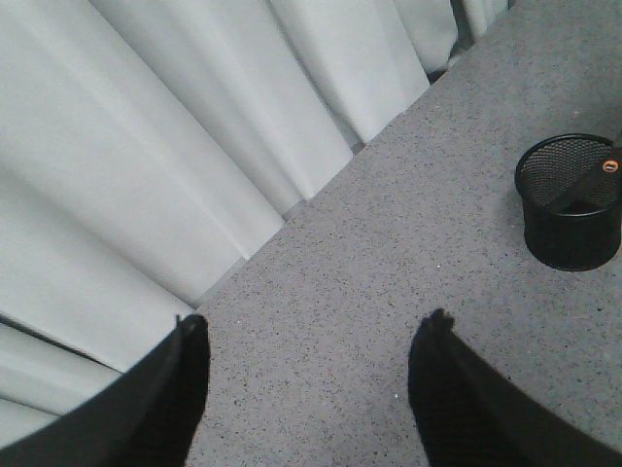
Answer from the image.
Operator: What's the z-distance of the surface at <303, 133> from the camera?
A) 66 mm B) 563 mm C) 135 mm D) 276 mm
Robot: B
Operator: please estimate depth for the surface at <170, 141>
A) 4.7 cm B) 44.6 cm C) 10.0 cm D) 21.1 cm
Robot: B
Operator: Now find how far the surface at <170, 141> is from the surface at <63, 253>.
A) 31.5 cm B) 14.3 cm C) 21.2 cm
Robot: B
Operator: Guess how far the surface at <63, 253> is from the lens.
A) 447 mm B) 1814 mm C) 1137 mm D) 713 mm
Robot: A
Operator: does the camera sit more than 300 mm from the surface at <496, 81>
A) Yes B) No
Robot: A
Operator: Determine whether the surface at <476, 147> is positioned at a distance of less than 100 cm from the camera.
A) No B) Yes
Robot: B
